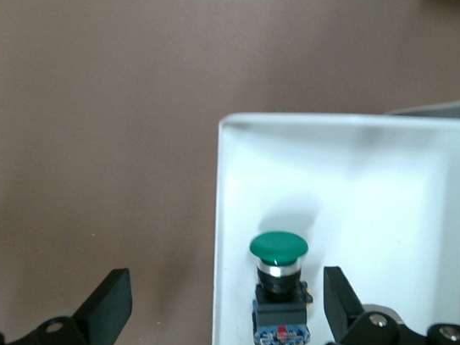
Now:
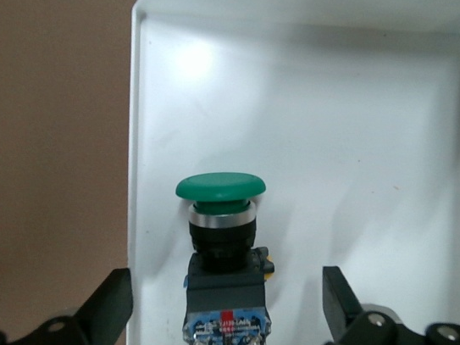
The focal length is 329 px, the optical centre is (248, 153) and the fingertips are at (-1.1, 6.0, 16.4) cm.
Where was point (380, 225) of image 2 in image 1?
[386, 266]
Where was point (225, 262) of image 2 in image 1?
[280, 295]
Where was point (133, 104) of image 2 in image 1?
[218, 186]
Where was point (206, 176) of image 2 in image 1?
[269, 238]
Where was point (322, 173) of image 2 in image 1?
[346, 230]
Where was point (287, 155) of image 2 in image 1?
[321, 218]
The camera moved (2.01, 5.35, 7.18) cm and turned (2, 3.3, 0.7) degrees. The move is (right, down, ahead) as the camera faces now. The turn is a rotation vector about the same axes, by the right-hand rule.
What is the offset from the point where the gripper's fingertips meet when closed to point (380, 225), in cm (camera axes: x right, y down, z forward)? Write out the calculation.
In image 1: (386, 266)
Lens distortion: small
Corrected for the turn = (386, 266) rotated by (-2, -3.3, -0.7) degrees = (367, 275)
Disparity in y = 275 - 225 = 50 px
Pixels from centre = 275 - 153 = 122 px
Depth = (focal length · move down - pixels from centre · move ahead) / disparity = (329 · 5.35 - 122 · 7.18) / 50 = (1760.15 - 875.96) / 50 = 884.19 / 50 = 17.7 cm
Right of the camera = (x - centre x) · depth / focal length = (380 - 248) · 17.7 / 329 = 7.1 cm
Down from the camera = (y - centre y) · depth / focal length = (225 - 153) · 17.7 / 329 = 3.9 cm
From the fingertips = (right, down, depth) - fingertips = (7.1, 3.9, 17.7) - (-1.1, 6.0, 16.4) = (8.2, -2.1, 1.3) cm
Is that point where the fingertips would close? no
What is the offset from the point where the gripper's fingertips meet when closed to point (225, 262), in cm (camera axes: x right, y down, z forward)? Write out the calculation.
In image 1: (280, 295)
Lens distortion: small
Corrected for the turn = (280, 295) rotated by (-2, -3.3, -0.7) degrees = (263, 308)
Disparity in y = 308 - 262 = 46 px
Pixels from centre = 308 - 153 = 155 px
Depth = (focal length · move down - pixels from centre · move ahead) / disparity = (329 · 5.35 - 155 · 7.18) / 46 = (1760.15 - 1112.9) / 46 = 647.25 / 46 = 14.1 cm
Right of the camera = (x - centre x) · depth / focal length = (225 - 248) · 14.1 / 329 = -1.0 cm
Down from the camera = (y - centre y) · depth / focal length = (262 - 153) · 14.1 / 329 = 4.7 cm
From the fingertips = (right, down, depth) - fingertips = (-1.0, 4.7, 14.1) - (-1.1, 6.0, 16.4) = (0.1, -1.3, -2.3) cm
Is that point where the fingertips would close? maybe
